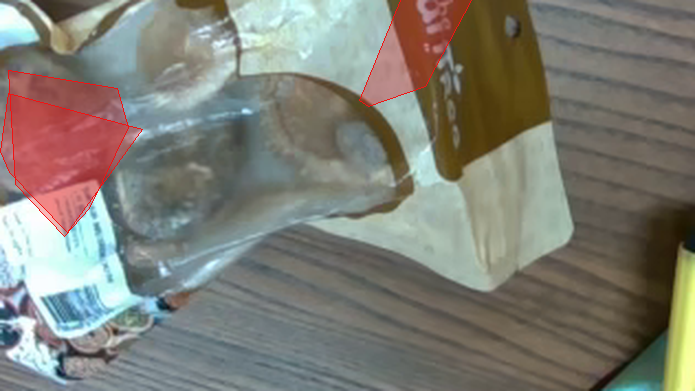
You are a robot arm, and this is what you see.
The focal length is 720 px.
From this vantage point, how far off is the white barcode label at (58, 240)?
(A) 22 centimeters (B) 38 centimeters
A
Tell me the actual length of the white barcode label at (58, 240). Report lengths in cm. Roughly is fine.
5 centimeters.
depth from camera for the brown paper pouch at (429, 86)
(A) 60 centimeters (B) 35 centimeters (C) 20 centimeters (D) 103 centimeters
C
